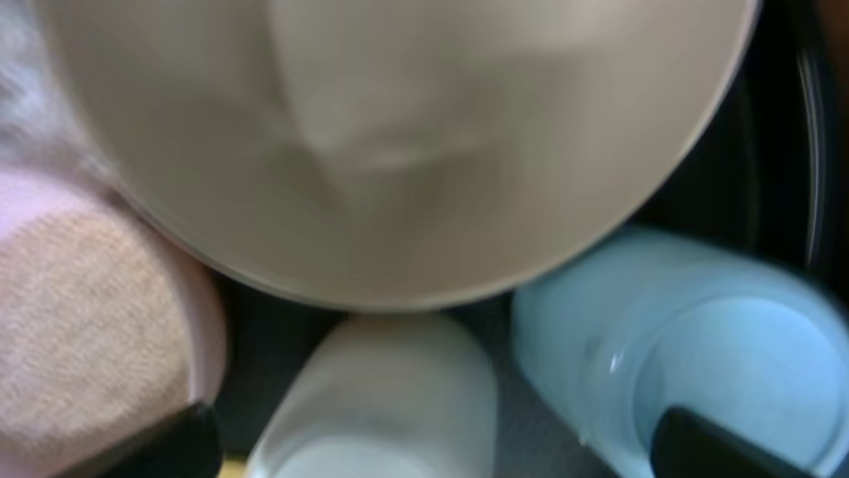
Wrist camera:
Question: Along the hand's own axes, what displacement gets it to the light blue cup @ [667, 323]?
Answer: Right 5.1 centimeters; up 1.5 centimeters; forward 1.5 centimeters

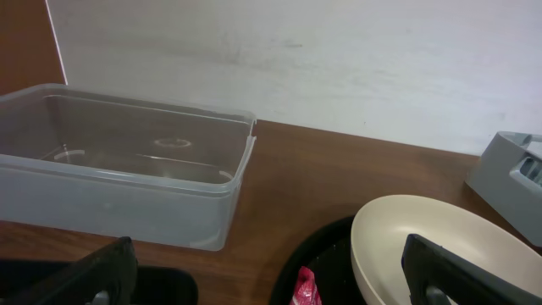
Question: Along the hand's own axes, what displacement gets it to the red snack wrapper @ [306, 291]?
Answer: Right 3.0 centimeters; down 14.1 centimeters; forward 9.0 centimeters

